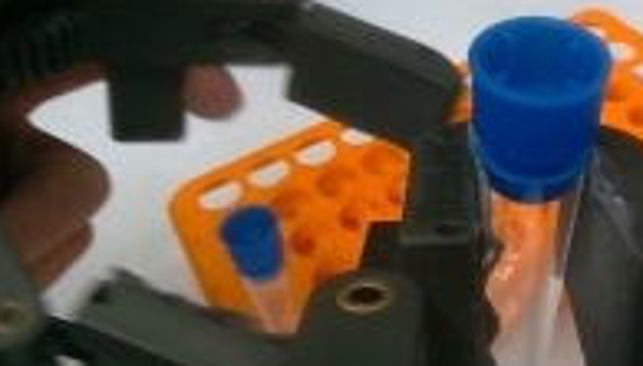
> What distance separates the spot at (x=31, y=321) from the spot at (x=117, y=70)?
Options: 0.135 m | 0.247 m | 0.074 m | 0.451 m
0.074 m
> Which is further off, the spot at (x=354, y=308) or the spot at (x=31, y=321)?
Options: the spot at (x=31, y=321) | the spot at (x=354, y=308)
the spot at (x=31, y=321)
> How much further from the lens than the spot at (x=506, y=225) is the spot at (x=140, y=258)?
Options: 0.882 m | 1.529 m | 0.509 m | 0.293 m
0.293 m
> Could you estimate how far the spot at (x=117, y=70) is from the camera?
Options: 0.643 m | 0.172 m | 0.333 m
0.172 m
